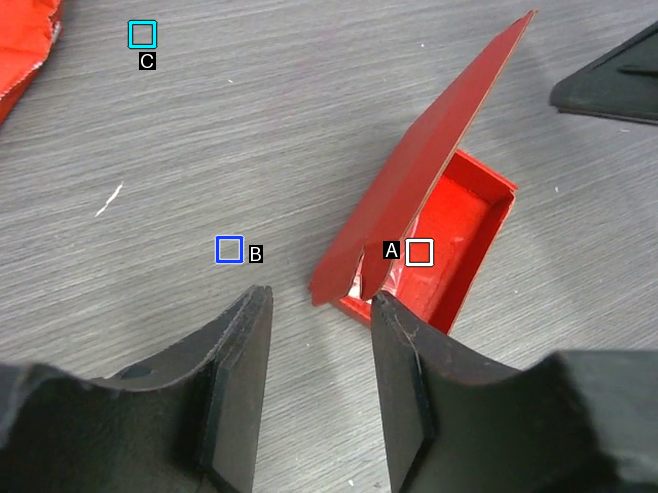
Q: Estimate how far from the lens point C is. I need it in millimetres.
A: 274
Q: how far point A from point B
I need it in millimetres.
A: 121
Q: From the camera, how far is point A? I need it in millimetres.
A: 263
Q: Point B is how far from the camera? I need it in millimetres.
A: 244
